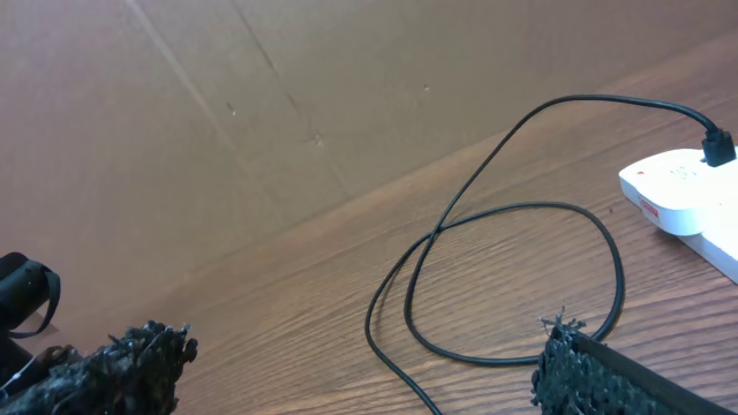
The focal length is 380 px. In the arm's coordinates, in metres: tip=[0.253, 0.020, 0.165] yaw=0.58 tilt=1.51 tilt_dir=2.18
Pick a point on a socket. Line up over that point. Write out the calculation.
Socket: at (680, 190)
Spot straight below the gripper: below the image
Gap right in the image: about 0.172 m
Gap up in the image: about 0.160 m
Image right, in the arm's axes = (cos(yaw), sin(yaw)) = (cos(0.58), sin(0.58)) = (0.836, 0.548)
Image up, in the arm's axes = (-sin(yaw), cos(yaw)) = (-0.548, 0.836)
Move = gap right * image right + gap up * image up = 0.172 * (0.836, 0.548) + 0.160 * (-0.548, 0.836) = (0.056, 0.228) m
Target = tip + move = (0.253, 0.020) + (0.056, 0.228) = (0.309, 0.248) m
Length of the move = sqrt(0.056^2 + 0.228^2) = 0.235 m
Lined up to begin with (within 0.02 m)? 0.235 >= 0.02, so no
